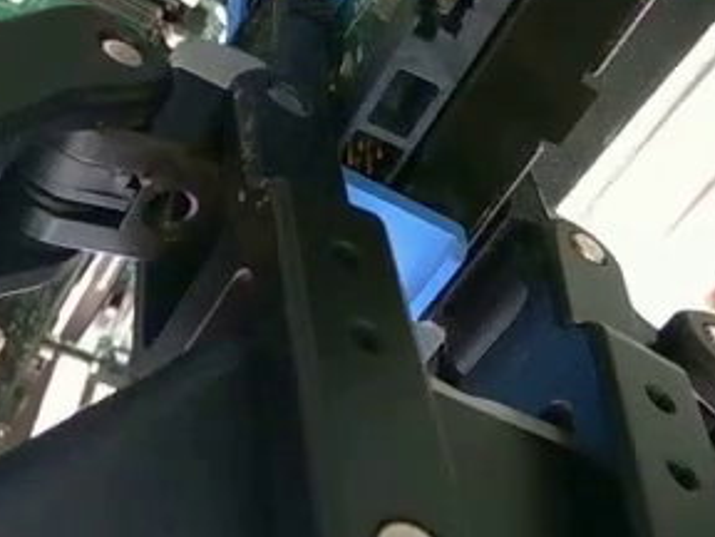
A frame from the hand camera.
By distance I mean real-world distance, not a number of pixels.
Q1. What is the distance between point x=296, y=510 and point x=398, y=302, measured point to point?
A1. 25 mm.

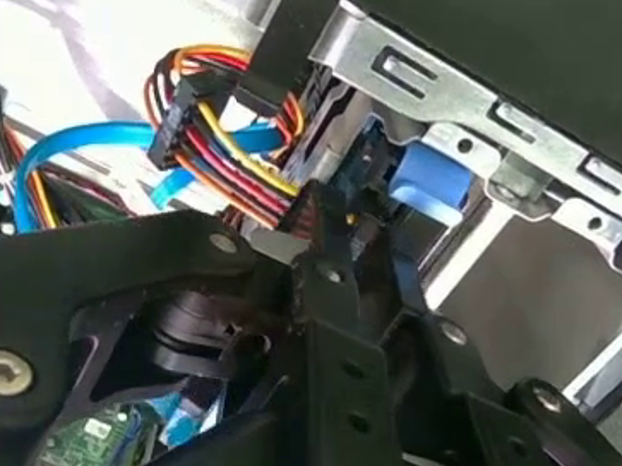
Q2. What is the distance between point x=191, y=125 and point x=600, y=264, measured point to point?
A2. 124 mm.

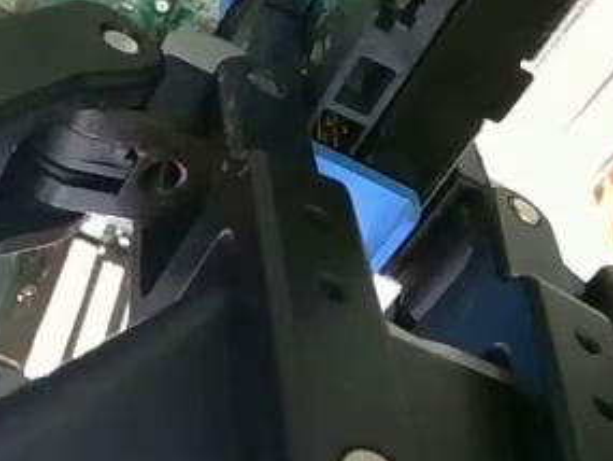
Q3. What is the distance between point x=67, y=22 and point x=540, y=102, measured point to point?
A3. 419 mm.

